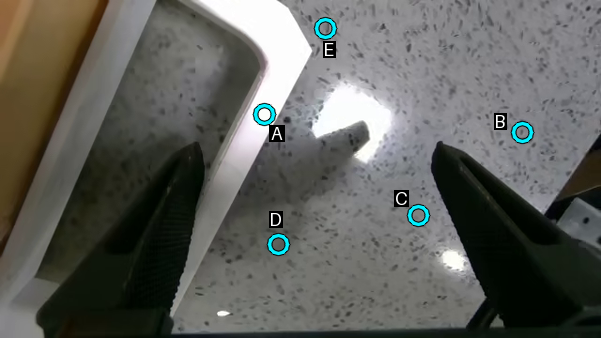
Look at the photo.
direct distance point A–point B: 15.6 cm
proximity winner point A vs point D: point A
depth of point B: 17.2 cm
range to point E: 13.5 cm
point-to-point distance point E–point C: 11.2 cm
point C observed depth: 17.2 cm
